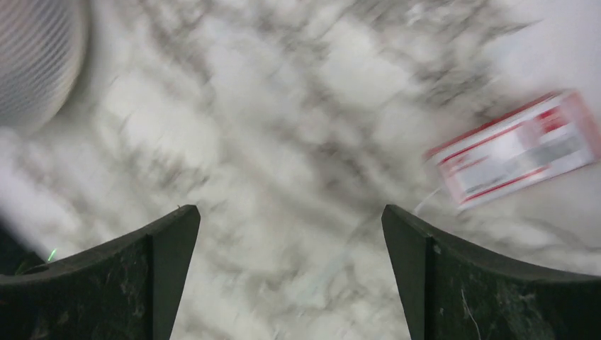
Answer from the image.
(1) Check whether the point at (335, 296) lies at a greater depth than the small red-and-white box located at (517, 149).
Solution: yes
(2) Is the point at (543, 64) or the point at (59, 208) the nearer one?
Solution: point at (543, 64)
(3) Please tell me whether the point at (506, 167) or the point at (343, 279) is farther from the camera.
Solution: point at (343, 279)
